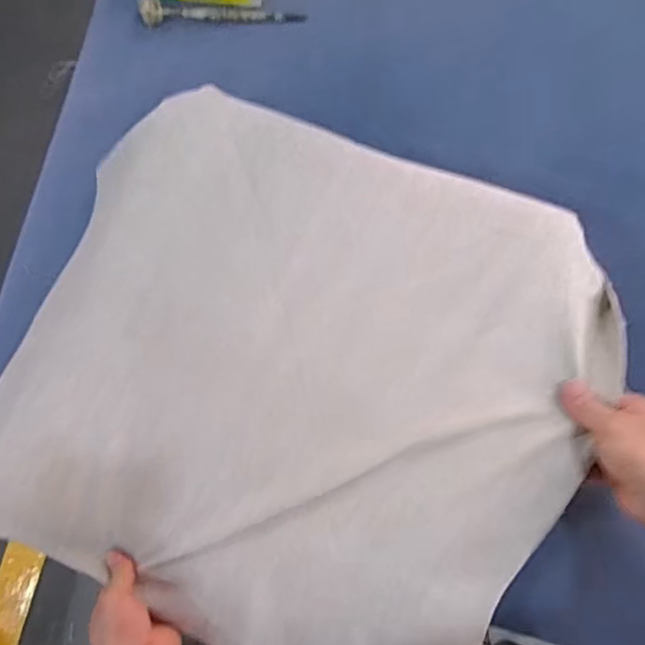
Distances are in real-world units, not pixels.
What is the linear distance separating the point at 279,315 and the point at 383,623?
0.314 m

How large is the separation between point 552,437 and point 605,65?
0.455 m

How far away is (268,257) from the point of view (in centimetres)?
59.2

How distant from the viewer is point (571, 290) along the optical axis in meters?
0.540

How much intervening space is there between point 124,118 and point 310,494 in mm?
534

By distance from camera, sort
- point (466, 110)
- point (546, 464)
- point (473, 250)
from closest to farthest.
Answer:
point (546, 464) < point (473, 250) < point (466, 110)

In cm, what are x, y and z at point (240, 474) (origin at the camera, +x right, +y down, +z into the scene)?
(-8.0, 15.0, 52.9)

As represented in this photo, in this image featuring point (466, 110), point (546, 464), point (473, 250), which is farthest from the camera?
point (466, 110)

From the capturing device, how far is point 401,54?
0.736 metres

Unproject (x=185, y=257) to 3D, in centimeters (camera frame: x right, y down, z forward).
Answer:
(-14.3, -6.2, 60.3)

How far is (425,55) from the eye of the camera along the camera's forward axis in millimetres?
733

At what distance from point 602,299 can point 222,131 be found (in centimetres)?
41.8

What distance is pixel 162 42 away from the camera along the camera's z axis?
76.0cm

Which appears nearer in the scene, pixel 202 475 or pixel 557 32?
pixel 202 475

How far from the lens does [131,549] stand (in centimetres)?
54.6

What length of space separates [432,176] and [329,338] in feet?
0.626

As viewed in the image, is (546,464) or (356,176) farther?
(356,176)

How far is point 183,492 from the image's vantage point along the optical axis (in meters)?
0.530

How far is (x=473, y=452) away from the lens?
50.9 cm

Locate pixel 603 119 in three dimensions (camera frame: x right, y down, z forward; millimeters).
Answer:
(313, -219, 680)

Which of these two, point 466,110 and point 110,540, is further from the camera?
point 466,110

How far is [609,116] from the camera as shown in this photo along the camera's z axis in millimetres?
680

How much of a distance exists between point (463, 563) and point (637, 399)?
0.689 ft
